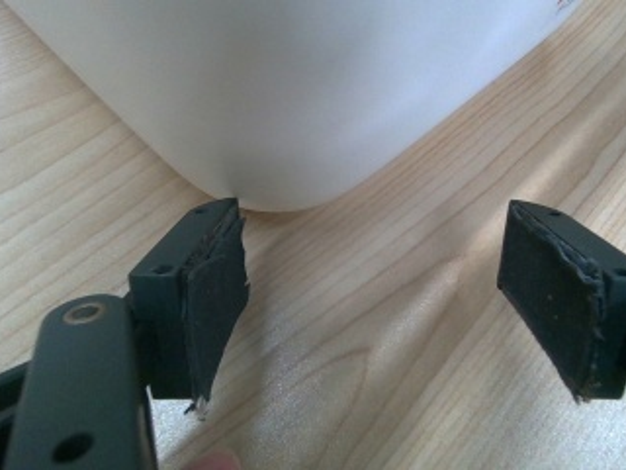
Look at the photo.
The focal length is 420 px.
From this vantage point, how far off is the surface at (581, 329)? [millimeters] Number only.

68

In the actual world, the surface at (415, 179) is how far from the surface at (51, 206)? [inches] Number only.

4.1

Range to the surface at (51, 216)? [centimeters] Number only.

11.9

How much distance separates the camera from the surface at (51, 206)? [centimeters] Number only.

12.1

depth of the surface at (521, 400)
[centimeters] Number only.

10.0

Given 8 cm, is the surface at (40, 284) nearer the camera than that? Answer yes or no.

No.

